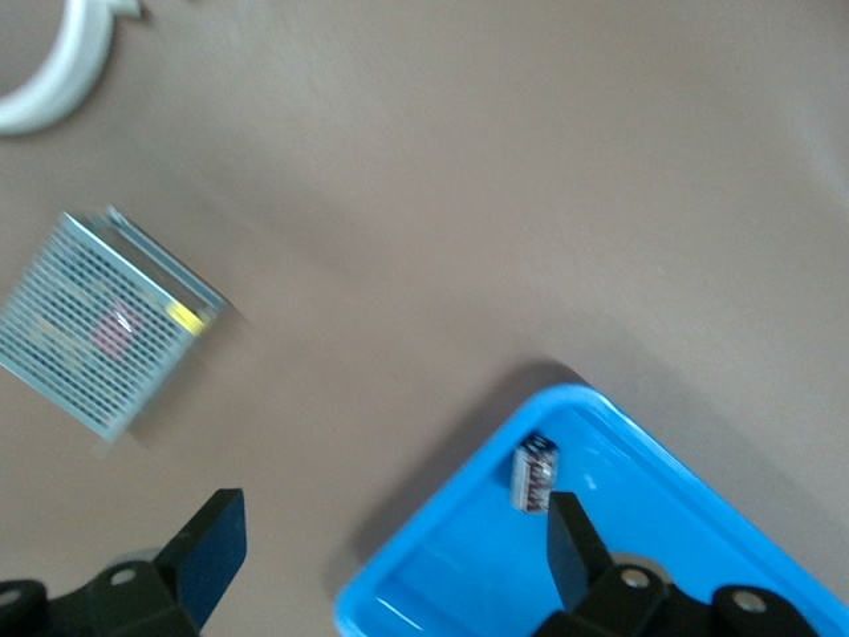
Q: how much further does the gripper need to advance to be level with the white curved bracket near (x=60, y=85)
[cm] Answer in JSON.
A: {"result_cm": 15.9}
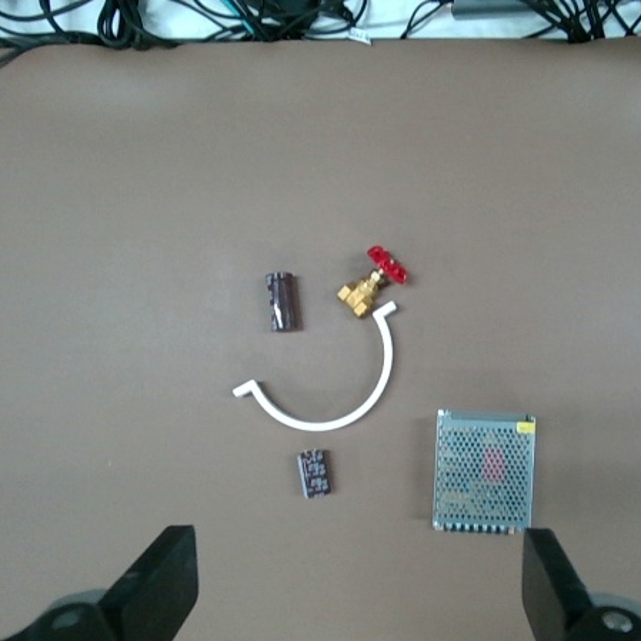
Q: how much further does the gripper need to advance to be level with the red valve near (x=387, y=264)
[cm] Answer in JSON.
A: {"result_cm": 43.2}
